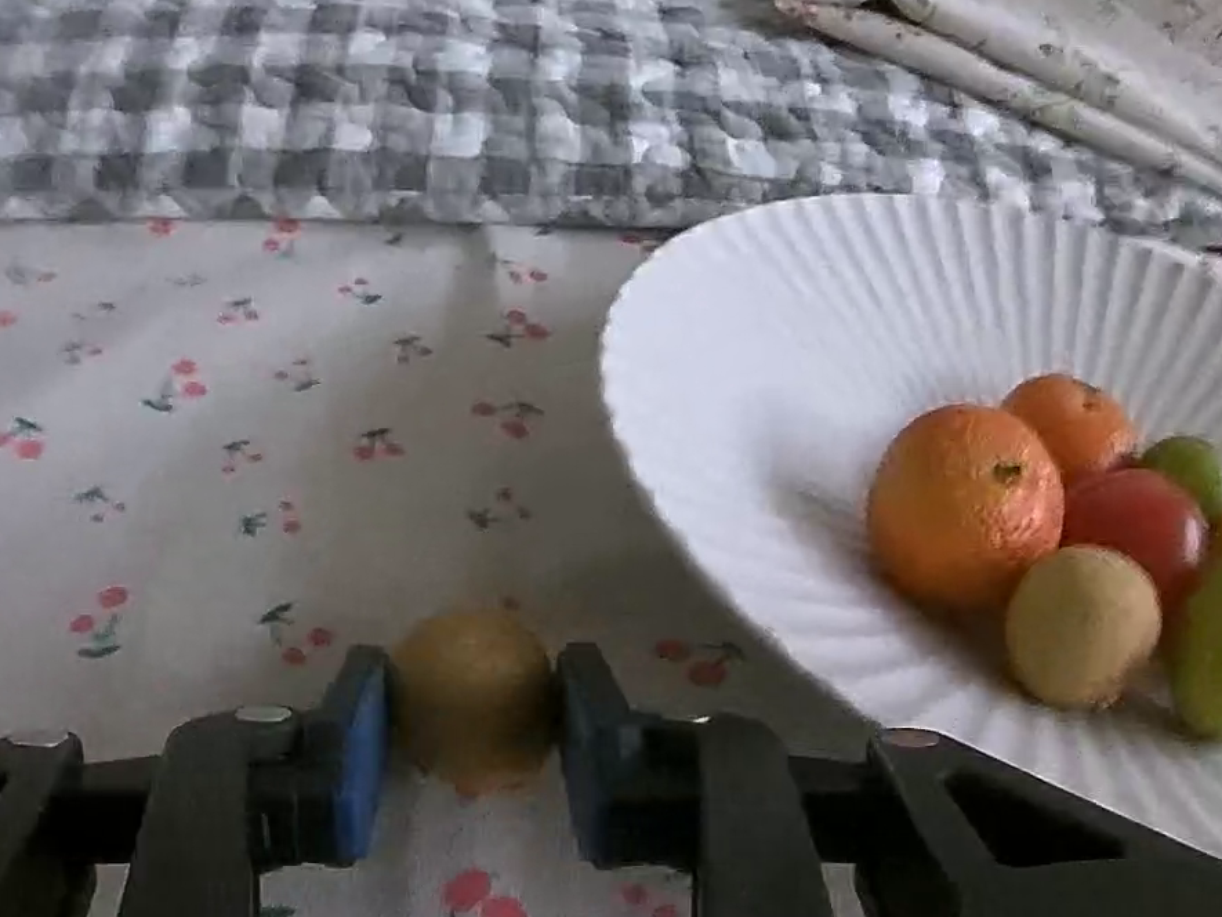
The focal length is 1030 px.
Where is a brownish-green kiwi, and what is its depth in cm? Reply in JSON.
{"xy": [474, 695], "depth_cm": 12.6}
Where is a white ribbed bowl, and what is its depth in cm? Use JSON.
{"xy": [825, 310], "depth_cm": 23.2}
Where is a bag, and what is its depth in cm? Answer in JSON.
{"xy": [1098, 18], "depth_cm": 42.5}
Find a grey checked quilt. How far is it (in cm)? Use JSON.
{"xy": [272, 89], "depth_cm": 31.9}
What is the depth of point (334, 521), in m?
0.20
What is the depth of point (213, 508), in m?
0.21
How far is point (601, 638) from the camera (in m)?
0.18
